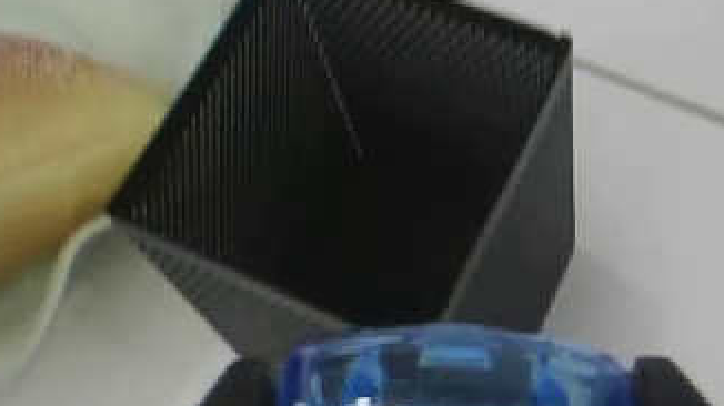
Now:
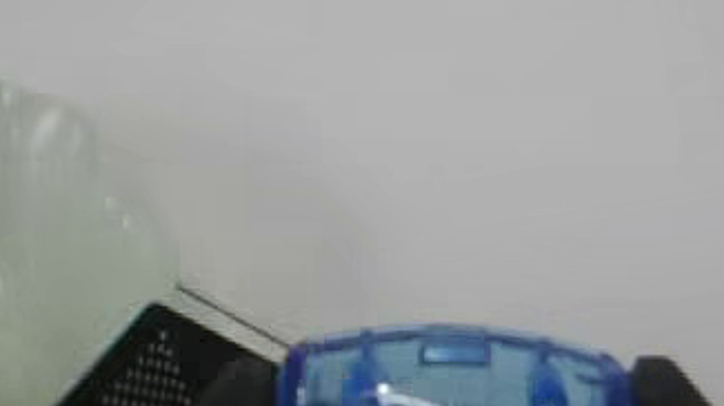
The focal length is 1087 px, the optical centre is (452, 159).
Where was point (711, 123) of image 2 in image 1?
out of view
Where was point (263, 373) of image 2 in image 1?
on the gripper
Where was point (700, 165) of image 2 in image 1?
out of view
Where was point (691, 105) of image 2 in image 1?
out of view
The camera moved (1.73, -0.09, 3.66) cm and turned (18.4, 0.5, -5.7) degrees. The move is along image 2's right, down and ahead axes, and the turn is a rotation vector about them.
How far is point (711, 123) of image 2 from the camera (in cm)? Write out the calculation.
Same point in image 1: out of view, so can't triangulate
Depth by eye ≈ 38.9 cm
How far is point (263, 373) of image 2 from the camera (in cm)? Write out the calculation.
Same point in image 1: it moves with the camera, so can't triangulate
Depth by eye ≈ 11.2 cm
